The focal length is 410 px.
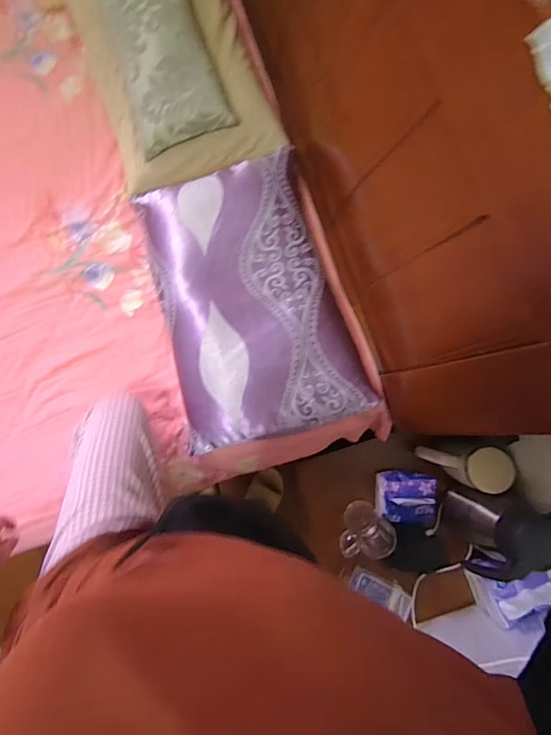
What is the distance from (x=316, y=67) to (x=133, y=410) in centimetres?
77.8

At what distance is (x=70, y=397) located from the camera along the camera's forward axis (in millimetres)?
927

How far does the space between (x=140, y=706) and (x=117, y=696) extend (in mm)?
13

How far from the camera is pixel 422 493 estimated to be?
93.8cm

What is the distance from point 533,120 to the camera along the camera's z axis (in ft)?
1.553

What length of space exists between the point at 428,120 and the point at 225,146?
483 mm

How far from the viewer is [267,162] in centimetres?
89.3

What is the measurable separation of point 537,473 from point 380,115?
697mm

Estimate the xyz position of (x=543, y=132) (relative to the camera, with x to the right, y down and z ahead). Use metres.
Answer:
(0.303, -0.271, 0.470)

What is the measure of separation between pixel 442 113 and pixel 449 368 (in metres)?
0.380

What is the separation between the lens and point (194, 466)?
0.916 meters

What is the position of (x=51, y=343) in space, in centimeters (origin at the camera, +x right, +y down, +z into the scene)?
(-52.4, -6.2, 93.3)

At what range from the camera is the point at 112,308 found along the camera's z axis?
938mm

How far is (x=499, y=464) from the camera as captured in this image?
848mm

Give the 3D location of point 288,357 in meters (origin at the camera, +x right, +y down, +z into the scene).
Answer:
(0.023, -0.026, 0.841)

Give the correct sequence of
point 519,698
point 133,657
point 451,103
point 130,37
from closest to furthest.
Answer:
point 133,657, point 519,698, point 451,103, point 130,37

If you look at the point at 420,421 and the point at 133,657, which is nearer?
the point at 133,657

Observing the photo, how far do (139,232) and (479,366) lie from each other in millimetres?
767

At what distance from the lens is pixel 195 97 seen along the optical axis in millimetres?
824

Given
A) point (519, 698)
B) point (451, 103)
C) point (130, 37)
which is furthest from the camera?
point (130, 37)

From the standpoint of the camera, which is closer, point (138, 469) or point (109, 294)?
point (138, 469)

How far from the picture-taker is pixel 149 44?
0.793 metres

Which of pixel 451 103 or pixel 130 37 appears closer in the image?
pixel 451 103
